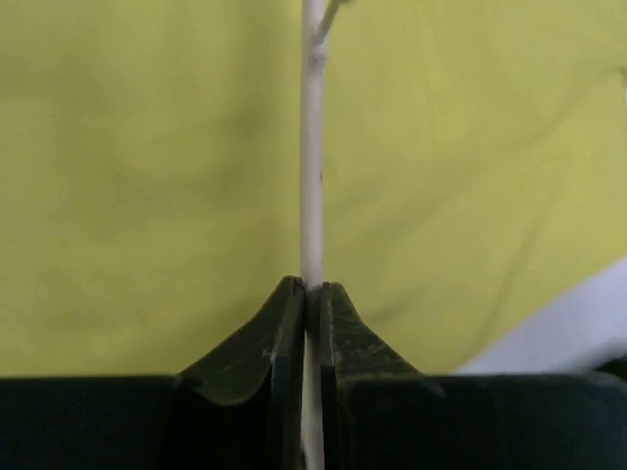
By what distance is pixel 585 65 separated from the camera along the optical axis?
0.331 meters

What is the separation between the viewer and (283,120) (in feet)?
0.760

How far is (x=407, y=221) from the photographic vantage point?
27.5 cm

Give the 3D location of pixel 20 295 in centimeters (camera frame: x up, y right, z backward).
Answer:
(-2.6, -12.7, -21.8)

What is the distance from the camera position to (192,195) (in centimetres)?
23.4

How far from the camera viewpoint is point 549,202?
1.096 feet

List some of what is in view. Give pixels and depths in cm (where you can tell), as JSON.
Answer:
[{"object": "thin cream-white hanger", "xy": [312, 154]}, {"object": "mustard-yellow cloth trousers", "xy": [118, 154], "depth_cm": 21.7}]

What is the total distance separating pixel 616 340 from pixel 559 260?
9.9 centimetres

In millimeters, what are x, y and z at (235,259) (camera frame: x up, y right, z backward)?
(-12, -38, -245)

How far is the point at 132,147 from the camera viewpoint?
0.216m

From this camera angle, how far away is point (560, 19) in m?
0.310

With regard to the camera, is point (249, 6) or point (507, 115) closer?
point (249, 6)

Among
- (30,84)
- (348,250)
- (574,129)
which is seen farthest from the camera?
(574,129)

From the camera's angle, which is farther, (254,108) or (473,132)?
(473,132)

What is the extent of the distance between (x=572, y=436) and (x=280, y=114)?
0.214 meters

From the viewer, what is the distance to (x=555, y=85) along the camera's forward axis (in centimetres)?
32.2

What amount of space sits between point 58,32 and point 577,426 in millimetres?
227

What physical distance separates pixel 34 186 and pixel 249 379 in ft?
0.591
